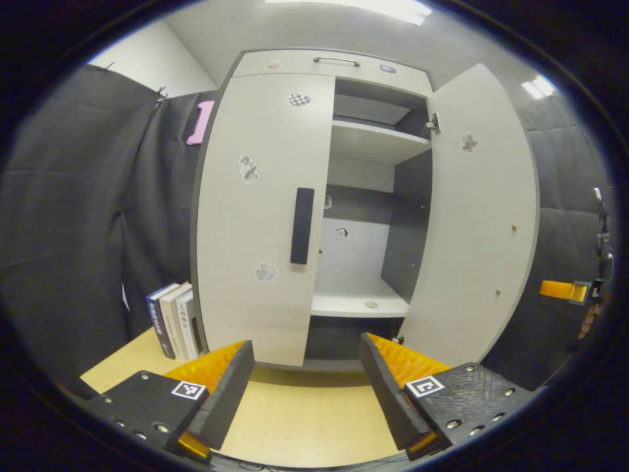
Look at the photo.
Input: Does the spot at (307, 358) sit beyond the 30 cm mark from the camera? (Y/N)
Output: N.
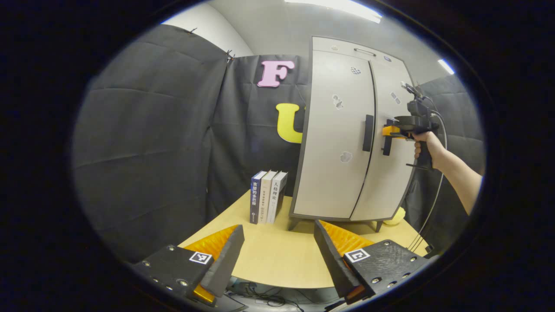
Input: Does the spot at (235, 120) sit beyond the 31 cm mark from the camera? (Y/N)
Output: Y.
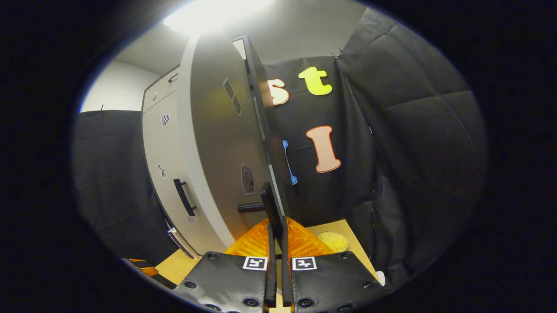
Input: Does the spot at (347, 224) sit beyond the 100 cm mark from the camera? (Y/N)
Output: N.
